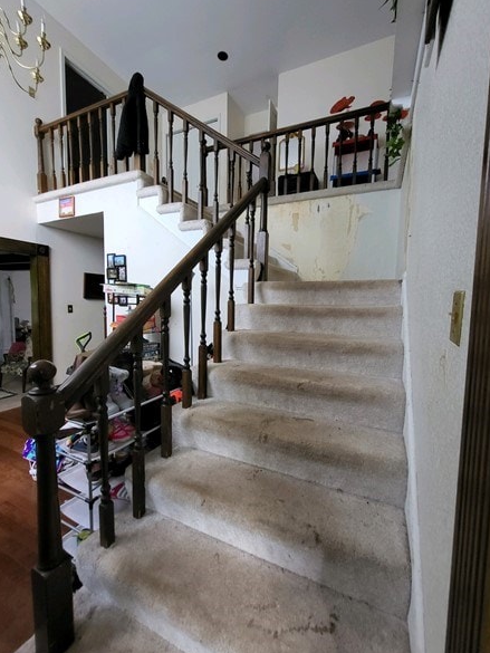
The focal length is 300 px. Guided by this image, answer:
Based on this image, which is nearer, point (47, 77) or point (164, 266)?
point (164, 266)

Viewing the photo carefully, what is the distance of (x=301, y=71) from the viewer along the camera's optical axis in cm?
429

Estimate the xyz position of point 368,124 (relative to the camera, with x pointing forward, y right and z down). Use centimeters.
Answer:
(397, 165, -269)

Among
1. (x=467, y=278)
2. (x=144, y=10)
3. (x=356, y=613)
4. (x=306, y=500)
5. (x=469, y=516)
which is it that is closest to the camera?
(x=469, y=516)

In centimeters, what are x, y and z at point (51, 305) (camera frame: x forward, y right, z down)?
(384, -245, -28)

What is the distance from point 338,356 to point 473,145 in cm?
121

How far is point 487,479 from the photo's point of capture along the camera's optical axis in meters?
0.36

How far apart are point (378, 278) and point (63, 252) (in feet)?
12.7

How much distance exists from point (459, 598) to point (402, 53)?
2.25m

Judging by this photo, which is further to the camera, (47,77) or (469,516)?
(47,77)

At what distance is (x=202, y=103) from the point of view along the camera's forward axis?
5127mm

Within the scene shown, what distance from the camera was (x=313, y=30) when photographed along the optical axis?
12.1 feet

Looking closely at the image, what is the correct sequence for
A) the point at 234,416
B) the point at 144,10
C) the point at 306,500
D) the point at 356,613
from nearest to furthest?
the point at 356,613 → the point at 306,500 → the point at 234,416 → the point at 144,10

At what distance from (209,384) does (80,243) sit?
3.57 meters

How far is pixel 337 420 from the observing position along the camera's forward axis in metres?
1.41

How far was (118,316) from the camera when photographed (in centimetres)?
305

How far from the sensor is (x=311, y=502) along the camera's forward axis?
1133 millimetres

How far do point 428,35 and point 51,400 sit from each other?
176 cm

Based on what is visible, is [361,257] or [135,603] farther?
[361,257]

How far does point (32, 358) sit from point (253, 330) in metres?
3.58

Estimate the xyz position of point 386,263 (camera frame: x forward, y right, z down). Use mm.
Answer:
(2763, 1292, -575)

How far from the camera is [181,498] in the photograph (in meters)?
1.20

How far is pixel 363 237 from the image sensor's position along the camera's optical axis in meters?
2.80
